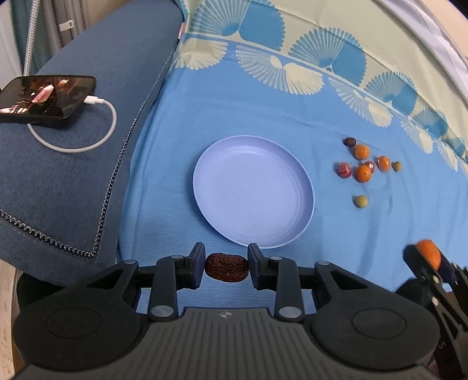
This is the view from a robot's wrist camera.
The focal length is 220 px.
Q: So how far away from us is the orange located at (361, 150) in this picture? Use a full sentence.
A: Measured from the camera, the orange located at (361, 150) is 0.425 m away.
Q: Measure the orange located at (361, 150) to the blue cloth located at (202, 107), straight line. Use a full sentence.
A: Going straight from the orange located at (361, 150) to the blue cloth located at (202, 107) covers 0.369 m.
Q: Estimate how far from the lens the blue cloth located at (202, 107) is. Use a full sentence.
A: The blue cloth located at (202, 107) lies at roughly 0.418 m from the camera.
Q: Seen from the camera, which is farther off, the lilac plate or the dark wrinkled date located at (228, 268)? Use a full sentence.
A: Between the lilac plate and the dark wrinkled date located at (228, 268), the one lying at greater depth is the lilac plate.
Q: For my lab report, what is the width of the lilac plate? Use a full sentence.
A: The breadth of the lilac plate is about 0.198 m.
